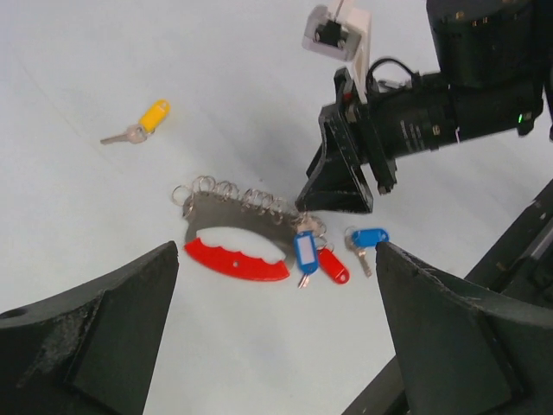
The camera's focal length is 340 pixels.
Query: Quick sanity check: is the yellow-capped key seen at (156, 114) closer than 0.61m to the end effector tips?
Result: Yes
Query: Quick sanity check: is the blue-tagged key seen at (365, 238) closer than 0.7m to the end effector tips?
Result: Yes
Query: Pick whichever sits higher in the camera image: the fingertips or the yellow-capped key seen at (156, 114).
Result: The yellow-capped key seen at (156, 114)
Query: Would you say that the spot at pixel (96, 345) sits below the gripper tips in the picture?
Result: Yes
